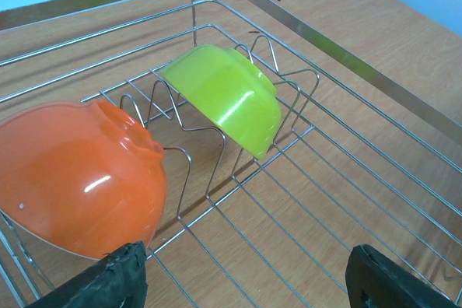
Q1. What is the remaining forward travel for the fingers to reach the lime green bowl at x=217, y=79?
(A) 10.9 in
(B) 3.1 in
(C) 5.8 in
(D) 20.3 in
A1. C

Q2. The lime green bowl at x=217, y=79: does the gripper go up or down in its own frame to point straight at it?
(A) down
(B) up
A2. B

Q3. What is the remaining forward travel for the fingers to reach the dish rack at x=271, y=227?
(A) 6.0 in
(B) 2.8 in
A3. A

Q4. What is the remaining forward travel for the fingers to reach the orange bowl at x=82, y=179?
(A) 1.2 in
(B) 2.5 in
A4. B

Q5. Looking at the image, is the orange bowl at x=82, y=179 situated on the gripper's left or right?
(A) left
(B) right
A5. A

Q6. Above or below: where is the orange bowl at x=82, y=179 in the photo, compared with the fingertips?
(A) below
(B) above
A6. B

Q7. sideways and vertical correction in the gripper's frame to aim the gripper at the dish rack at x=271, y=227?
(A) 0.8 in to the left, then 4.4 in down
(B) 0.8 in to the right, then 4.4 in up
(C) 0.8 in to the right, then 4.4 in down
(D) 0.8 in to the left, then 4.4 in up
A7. C

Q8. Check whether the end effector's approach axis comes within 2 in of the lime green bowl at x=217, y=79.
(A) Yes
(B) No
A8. A

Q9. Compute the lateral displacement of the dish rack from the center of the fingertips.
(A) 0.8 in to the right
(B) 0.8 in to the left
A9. A

